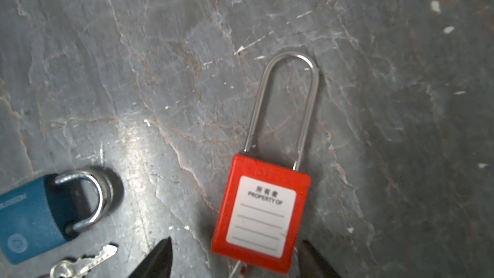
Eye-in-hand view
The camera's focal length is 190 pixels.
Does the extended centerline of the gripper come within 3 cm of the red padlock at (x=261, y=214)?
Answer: yep
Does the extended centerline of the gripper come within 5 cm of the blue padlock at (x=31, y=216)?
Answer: nope
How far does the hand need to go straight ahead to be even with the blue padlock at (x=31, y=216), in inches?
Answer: The blue padlock at (x=31, y=216) is 0.6 in ahead.
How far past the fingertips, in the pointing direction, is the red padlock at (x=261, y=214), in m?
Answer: That'd be 0.008 m.
